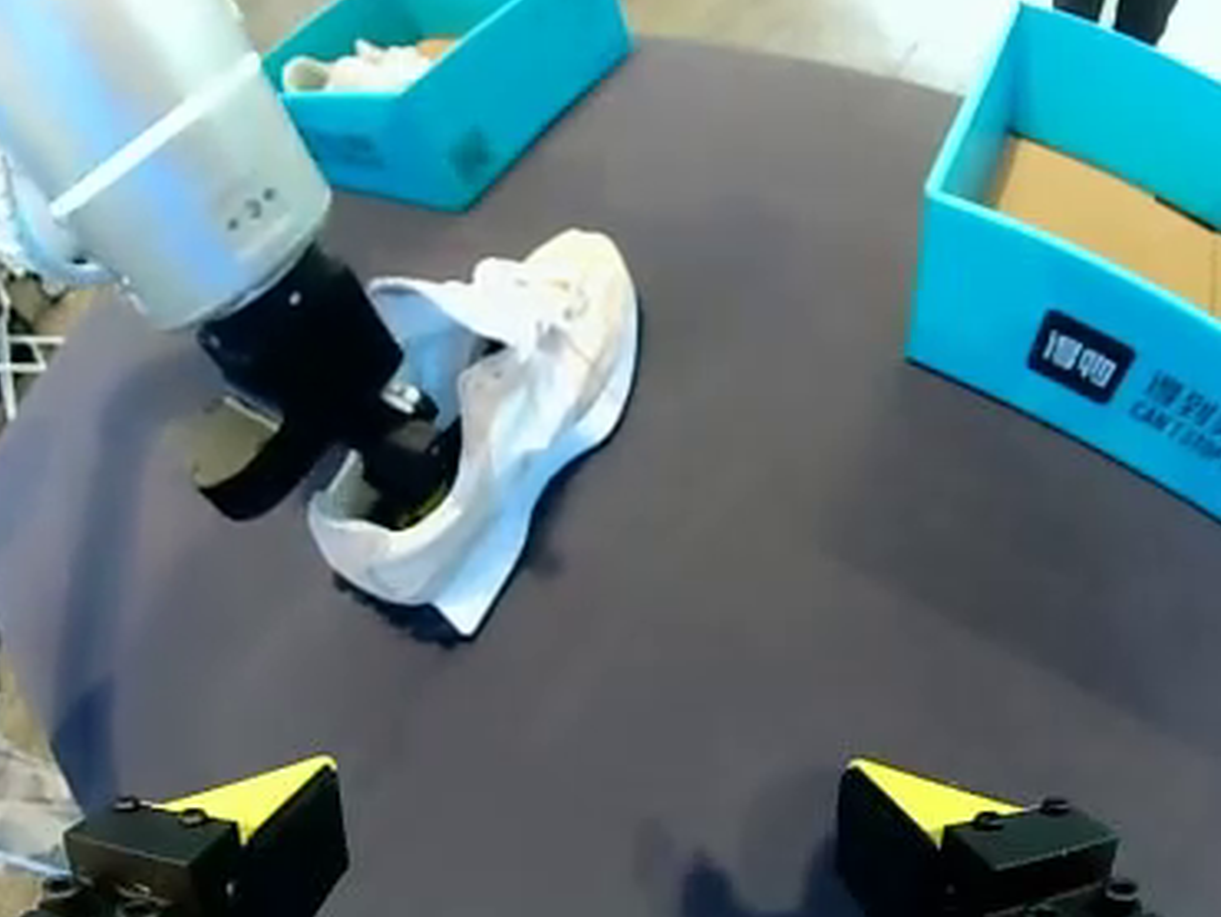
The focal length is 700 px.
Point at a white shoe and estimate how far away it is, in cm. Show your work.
Position in the image: (542, 400)
Edges: (429, 605), (519, 260)
Span in pixels = √((519 - 429)² + (605 - 260)²) = 357 px
True span ≈ 21.4 cm
Depth = focal length × true span / span in pixels = 700 × 21.4 / 357 = 42.0 cm
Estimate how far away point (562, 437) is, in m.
0.418
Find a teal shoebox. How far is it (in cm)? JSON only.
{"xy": [1130, 367], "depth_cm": 28.2}
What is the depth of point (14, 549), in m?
0.623
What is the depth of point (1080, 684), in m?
0.307
